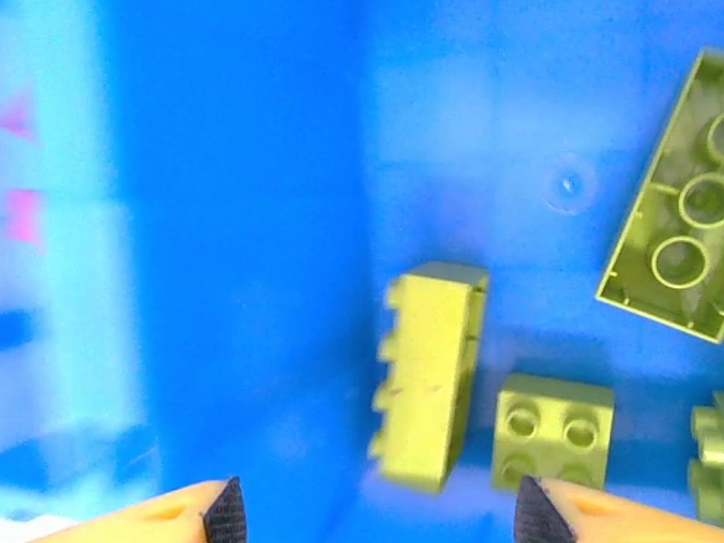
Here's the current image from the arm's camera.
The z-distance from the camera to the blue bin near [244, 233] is 0.127 meters.
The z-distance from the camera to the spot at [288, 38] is 0.143 meters.
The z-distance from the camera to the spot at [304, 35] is 0.150 meters.
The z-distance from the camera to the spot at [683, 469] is 0.167 meters.
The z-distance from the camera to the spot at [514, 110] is 0.174 meters.
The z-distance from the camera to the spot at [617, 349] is 0.170 meters.
